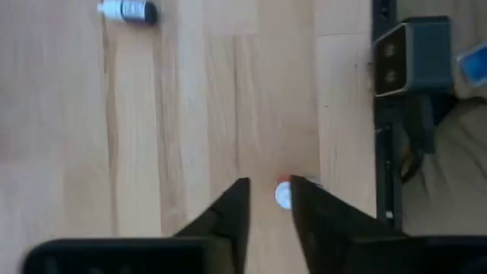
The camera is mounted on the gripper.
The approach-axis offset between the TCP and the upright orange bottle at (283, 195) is 0.053 m.
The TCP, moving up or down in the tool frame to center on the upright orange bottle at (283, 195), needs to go 0.040 m down.
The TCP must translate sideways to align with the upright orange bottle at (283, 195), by 0.016 m to the right.
